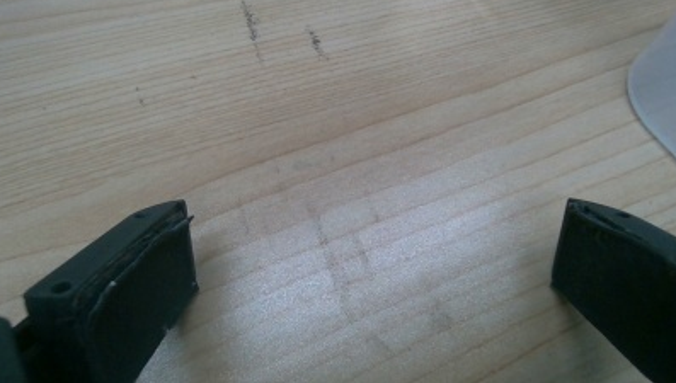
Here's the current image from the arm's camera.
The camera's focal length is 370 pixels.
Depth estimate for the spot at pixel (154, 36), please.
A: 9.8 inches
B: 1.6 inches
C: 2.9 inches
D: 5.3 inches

D

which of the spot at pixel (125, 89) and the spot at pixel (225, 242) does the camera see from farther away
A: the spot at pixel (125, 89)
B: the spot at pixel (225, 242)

A

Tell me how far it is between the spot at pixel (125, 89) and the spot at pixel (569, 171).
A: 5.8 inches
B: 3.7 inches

A

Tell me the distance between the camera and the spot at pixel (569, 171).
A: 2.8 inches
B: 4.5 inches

B

